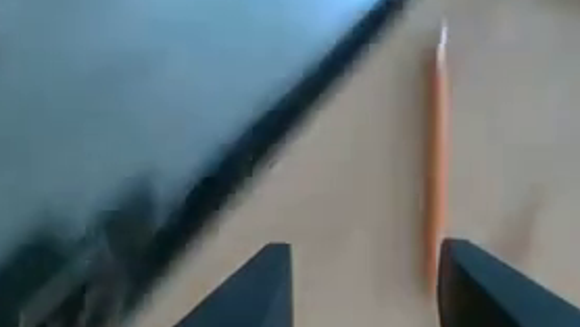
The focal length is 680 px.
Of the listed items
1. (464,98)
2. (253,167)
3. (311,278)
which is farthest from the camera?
(464,98)

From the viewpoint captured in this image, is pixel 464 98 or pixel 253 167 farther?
pixel 464 98

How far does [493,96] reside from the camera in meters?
0.374

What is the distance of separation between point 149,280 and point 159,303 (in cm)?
1.1

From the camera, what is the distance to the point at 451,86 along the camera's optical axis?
0.377 metres

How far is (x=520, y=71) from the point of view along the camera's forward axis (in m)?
0.391

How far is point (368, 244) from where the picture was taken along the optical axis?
0.297 metres

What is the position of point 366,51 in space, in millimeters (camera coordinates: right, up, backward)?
(45, 66, -393)

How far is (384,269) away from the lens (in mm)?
289

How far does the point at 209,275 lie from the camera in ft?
0.918

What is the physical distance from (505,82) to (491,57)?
2.3 cm

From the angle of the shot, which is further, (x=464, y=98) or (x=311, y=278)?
(x=464, y=98)

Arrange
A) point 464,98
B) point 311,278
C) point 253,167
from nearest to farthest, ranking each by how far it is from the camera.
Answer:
point 311,278 < point 253,167 < point 464,98

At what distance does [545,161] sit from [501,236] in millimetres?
61

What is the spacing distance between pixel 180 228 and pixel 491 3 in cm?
26.8

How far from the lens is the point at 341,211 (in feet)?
1.014

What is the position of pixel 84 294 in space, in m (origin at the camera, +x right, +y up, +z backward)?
(-0.071, -0.046, -0.236)

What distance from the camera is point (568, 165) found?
1.120 ft

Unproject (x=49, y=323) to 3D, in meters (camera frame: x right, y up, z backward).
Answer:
(-0.079, -0.053, -0.222)

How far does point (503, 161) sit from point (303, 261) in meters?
0.122

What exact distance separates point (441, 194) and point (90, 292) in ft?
0.547

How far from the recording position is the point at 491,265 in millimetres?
92
